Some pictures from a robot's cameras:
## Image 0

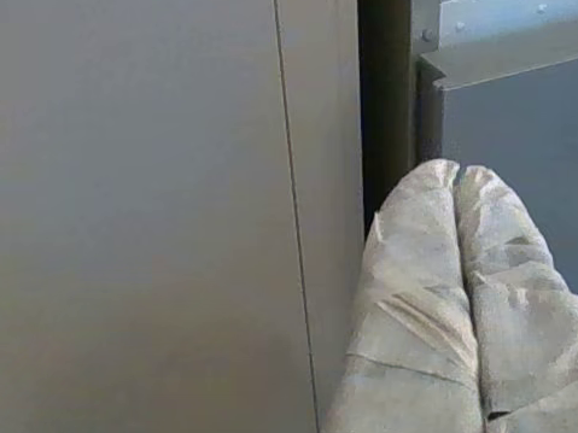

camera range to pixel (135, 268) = 657 mm
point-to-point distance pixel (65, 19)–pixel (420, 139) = 279 mm
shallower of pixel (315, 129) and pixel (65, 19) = Pixel (65, 19)
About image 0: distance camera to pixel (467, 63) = 605 mm
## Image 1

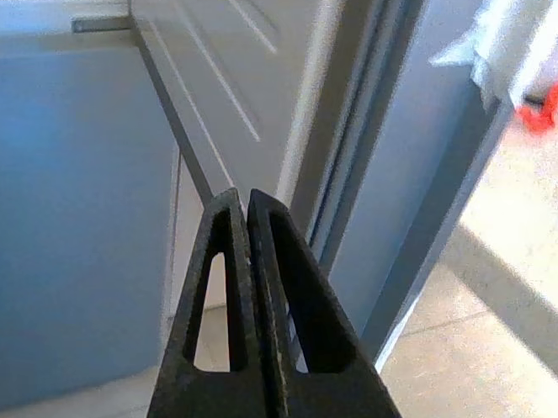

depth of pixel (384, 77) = 221 mm
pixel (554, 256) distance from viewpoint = 394 mm
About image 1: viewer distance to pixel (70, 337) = 976 mm
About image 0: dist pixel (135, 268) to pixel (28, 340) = 109 mm
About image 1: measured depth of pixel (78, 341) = 997 mm
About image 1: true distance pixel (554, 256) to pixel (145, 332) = 845 mm
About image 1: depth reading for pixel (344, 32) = 218 mm
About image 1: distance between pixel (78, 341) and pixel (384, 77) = 935 mm
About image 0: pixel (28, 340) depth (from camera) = 670 mm
